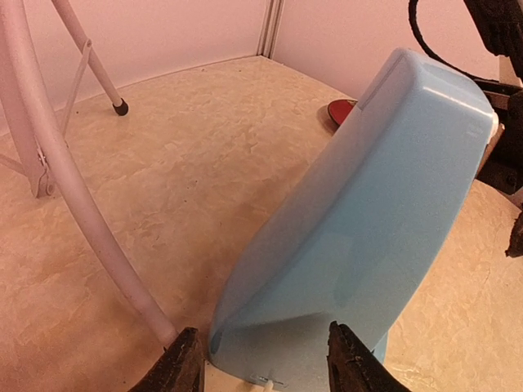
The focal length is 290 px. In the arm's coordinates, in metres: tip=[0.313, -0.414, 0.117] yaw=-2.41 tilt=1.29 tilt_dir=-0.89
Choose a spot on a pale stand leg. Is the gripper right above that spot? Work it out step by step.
Pale stand leg: at (82, 205)
Going straight down, the gripper lands at: (238, 387)
Offset right in the picture ≈ -0.086 m
Offset up in the picture ≈ 0.048 m
Picture right, in the arm's axes = (cos(yaw), sin(yaw)) = (cos(-2.41), sin(-2.41)) = (-0.744, -0.668)
Picture up, in the arm's axes = (-sin(yaw), cos(yaw)) = (0.668, -0.744)
Move = offset right × picture right + offset up × picture up = -0.086 × (-0.744, -0.668) + 0.048 × (0.668, -0.744) = (0.096, 0.022) m
Target = tip + move = (0.313, -0.414) + (0.096, 0.022) = (0.409, -0.392) m
Distance to move = √(0.096² + 0.022²) = 0.098 m
Lined up (within 0.02 m)? 0.098 ≥ 0.02, so no
